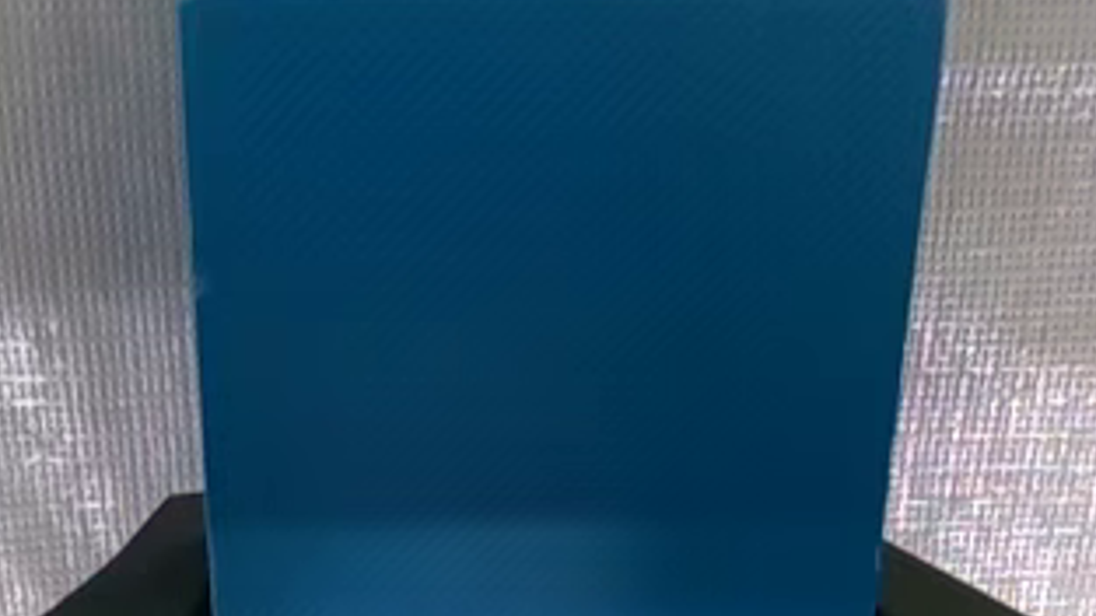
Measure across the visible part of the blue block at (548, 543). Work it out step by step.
Actual size: about 3.8 cm
Opposite edges: (208, 546), (880, 541)
Size in the image = sqrt((880 - 208)^2 + (546 - 541)^2) = 672 px
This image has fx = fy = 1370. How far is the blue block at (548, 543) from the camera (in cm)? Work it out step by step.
Distance from the camera = focal length * actual size / size in the image = 1370 * 3.8 / 672 = 7.7 cm
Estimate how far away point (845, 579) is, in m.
0.079
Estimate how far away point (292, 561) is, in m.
0.077
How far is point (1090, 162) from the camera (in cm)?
11.9
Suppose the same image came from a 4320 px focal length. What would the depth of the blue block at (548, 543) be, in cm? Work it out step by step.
Distance from the camera = focal length * actual size / size in the image = 4320 * 3.8 / 672 = 24.4 cm
